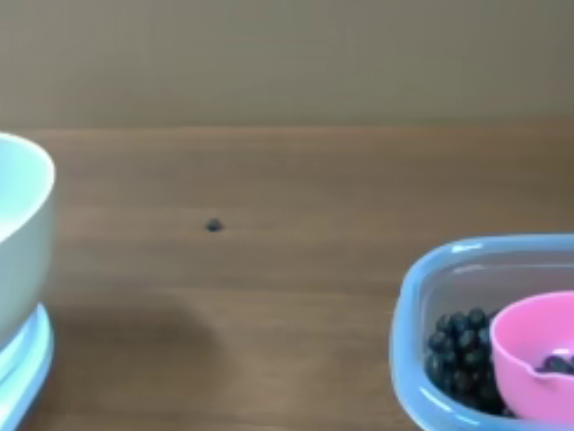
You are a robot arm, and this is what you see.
Does the spot at pixel (205, 361) lie farther from the camera than the spot at pixel (209, 55)?
a) Yes b) No
=> b
Does the spot at pixel (151, 186) lie farther from the camera than the spot at pixel (357, 312)?
a) No b) Yes
=> b
How far away from the viewer does the spot at pixel (223, 172) sit?
a) 57.3 centimetres b) 14.4 centimetres c) 28.7 centimetres
=> a
Is the camera more than 97 centimetres away from the spot at pixel (106, 153)?
a) No b) Yes
=> a
The spot at pixel (357, 312) and the spot at pixel (223, 172): distance?
a) 8.1 centimetres b) 12.6 centimetres c) 19.7 centimetres d) 5.2 centimetres
=> c
Estimate depth: the spot at pixel (55, 50).
a) 38.1 centimetres b) 64.5 centimetres
=> b
How distant is the spot at pixel (209, 55) from the spot at pixel (151, 186)?
a) 13.1 centimetres b) 23.4 centimetres
=> a
What is the direct line distance between the spot at pixel (55, 50) and the spot at pixel (106, 153)?
a) 17.3 centimetres b) 10.6 centimetres
=> b
